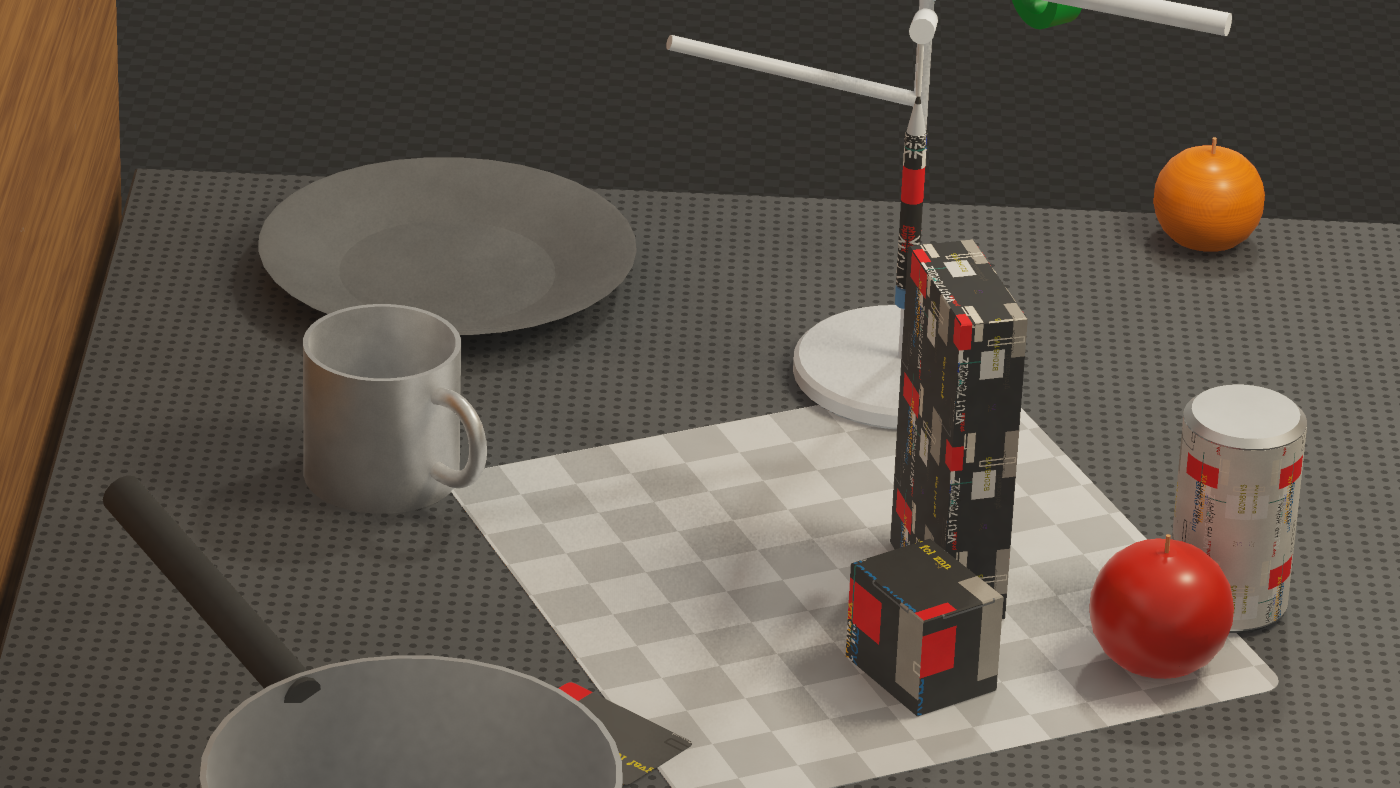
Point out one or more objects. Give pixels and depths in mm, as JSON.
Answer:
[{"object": "plate", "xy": [449, 242], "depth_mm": 3083}, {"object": "box", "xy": [959, 409], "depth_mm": 2659}]

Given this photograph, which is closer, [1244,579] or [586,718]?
[586,718]

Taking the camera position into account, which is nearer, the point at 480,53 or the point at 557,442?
the point at 557,442

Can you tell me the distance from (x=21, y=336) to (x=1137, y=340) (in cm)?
67.6

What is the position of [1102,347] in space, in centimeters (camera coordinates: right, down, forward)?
(24.0, -2.8, 300.4)

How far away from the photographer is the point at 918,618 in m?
2.62

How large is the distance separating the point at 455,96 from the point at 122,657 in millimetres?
2368

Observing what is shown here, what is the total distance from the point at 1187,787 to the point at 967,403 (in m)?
0.23

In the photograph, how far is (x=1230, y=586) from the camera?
271.2 cm

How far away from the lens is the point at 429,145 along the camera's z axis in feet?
16.10

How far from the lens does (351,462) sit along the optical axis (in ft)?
9.18

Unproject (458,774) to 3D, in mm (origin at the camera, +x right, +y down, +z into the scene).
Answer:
(-120, 189, 2501)

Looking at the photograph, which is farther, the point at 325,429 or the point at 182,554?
the point at 325,429

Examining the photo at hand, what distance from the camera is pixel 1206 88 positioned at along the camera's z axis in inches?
199.76

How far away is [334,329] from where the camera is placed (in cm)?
283.7

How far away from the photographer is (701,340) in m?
3.00

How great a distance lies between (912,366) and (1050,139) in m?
2.26

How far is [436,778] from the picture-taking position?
2504 millimetres
